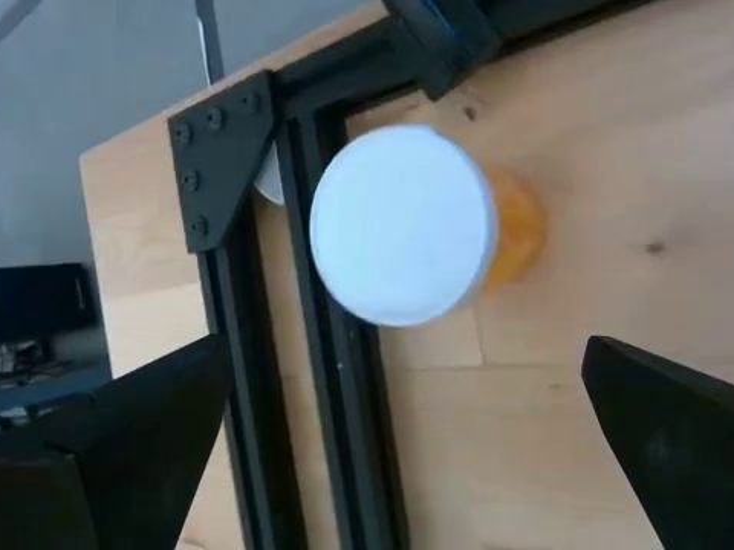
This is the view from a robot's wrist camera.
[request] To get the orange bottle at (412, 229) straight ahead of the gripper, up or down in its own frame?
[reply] In gripper coordinates, pointing straight at the orange bottle at (412, 229) requires the gripper to move up.
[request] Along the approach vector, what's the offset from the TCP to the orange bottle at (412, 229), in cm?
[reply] Something like 1.1 cm.
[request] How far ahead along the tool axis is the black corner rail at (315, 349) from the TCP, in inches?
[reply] 2.8 in forward.
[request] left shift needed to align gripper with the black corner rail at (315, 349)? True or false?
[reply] true
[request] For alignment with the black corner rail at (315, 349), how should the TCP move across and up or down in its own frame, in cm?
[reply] Move the gripper 2.7 cm left and 3.4 cm down.
